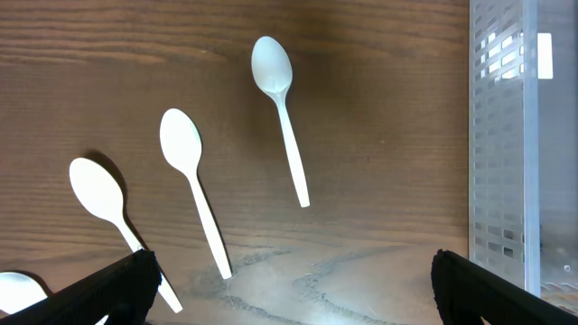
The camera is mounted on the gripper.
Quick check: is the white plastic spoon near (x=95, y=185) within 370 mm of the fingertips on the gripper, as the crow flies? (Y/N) Y.
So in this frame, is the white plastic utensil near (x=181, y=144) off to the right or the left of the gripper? Left.
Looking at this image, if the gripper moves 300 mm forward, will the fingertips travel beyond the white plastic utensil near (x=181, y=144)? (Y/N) Y.
